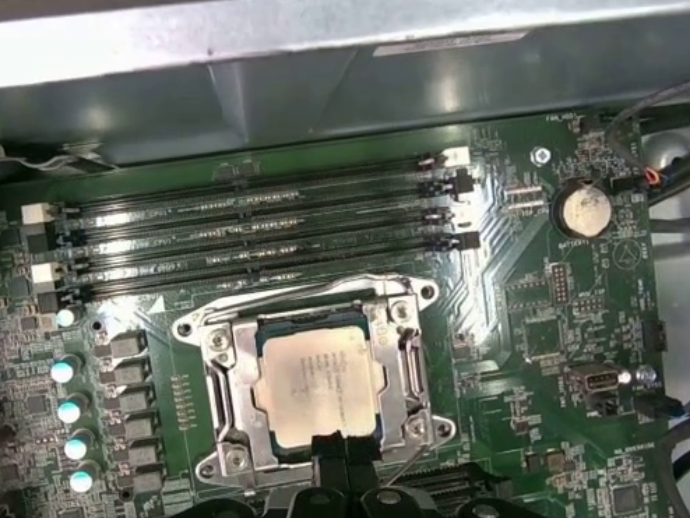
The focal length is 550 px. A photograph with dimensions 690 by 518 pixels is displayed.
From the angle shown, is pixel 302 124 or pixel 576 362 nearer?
pixel 302 124

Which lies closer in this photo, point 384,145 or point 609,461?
point 384,145

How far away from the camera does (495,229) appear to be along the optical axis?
0.733ft

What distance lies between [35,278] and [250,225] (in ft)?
0.252

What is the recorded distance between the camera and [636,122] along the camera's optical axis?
22.9 cm

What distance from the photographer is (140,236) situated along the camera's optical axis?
20.1cm

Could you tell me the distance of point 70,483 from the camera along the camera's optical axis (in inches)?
8.10

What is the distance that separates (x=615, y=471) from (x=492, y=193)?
0.129 m

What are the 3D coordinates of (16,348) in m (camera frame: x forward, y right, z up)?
(0.199, -0.123, -0.034)

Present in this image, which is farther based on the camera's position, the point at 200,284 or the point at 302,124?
the point at 200,284

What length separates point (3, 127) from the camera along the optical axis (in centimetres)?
13.8

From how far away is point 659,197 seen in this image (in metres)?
0.245

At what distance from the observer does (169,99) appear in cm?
12.7

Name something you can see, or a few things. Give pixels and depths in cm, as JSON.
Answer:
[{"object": "socket", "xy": [217, 395], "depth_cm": 20.7}]

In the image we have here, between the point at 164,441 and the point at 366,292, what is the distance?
0.318 feet

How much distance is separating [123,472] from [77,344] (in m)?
0.053

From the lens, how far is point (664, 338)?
0.763 ft

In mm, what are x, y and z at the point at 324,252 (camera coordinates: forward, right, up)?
(212, -8, 3)
